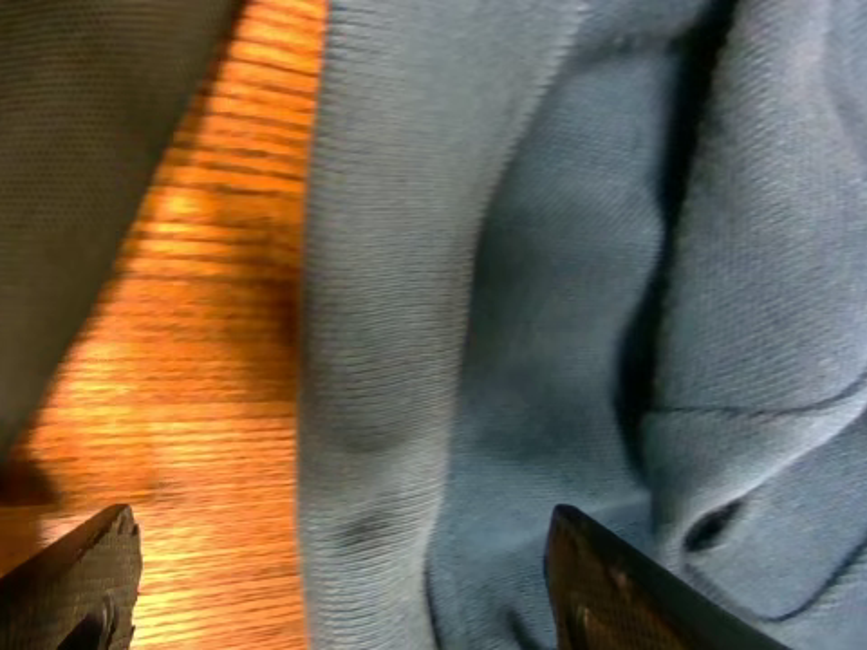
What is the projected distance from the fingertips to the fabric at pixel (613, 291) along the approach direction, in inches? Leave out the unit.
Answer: 1.4
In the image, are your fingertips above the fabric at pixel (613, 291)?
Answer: no
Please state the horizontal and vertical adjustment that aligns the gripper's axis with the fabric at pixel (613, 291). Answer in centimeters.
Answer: right 5.3; up 2.8
